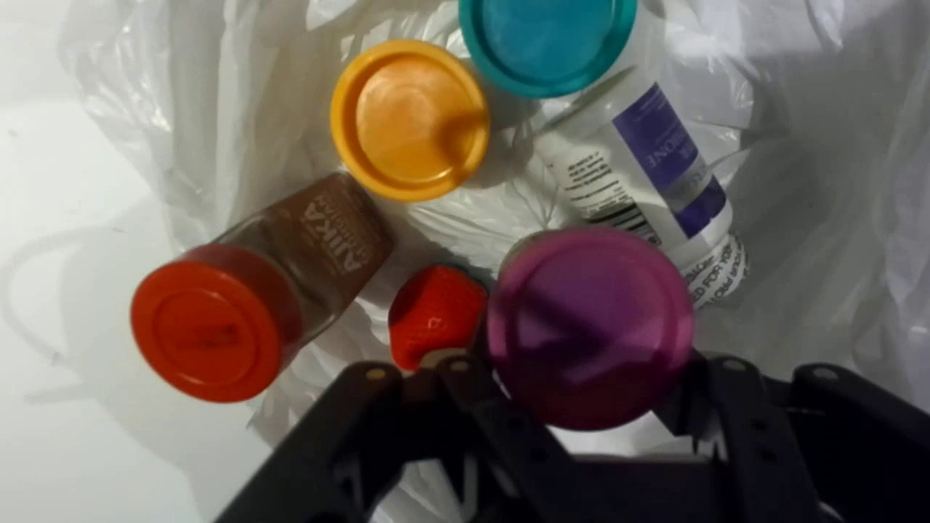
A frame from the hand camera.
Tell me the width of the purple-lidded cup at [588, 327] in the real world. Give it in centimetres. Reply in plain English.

Edge to edge, the purple-lidded cup at [588, 327] spans 5.1 cm.

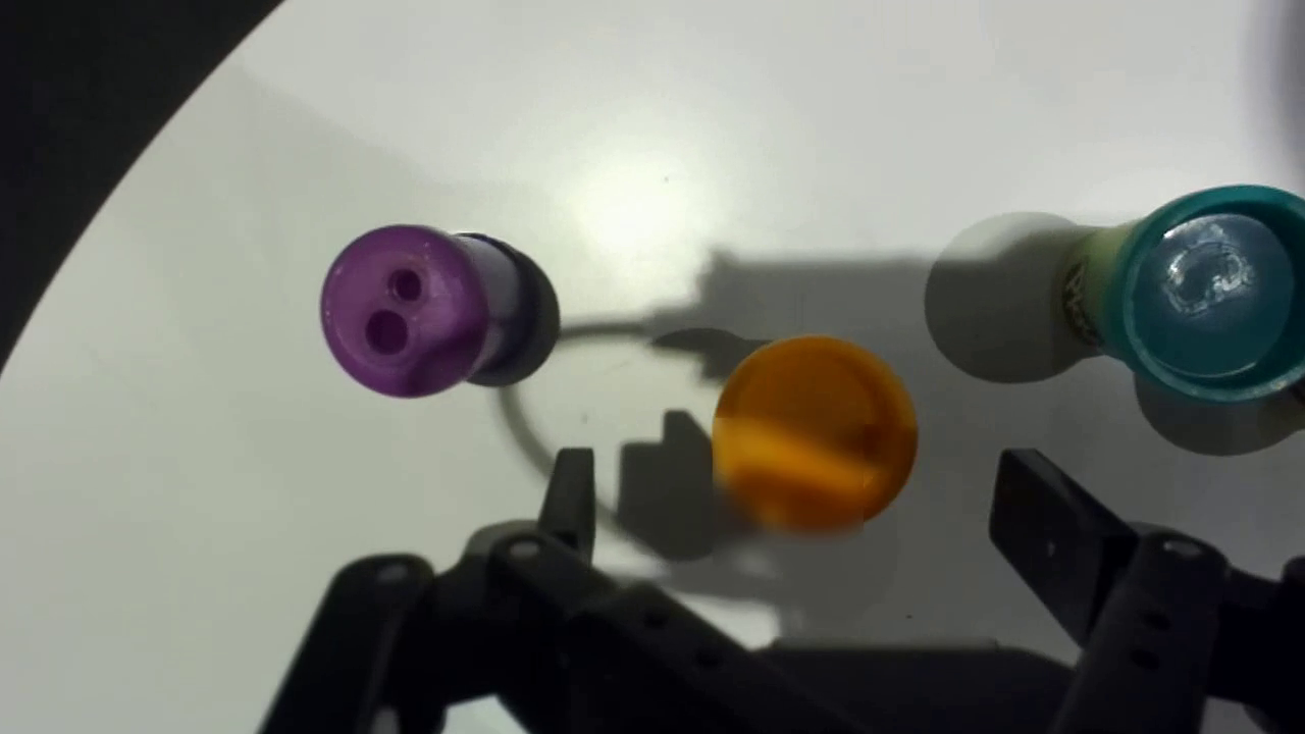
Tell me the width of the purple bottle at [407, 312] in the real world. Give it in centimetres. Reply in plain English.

Edge to edge, the purple bottle at [407, 312] spans 4.2 cm.

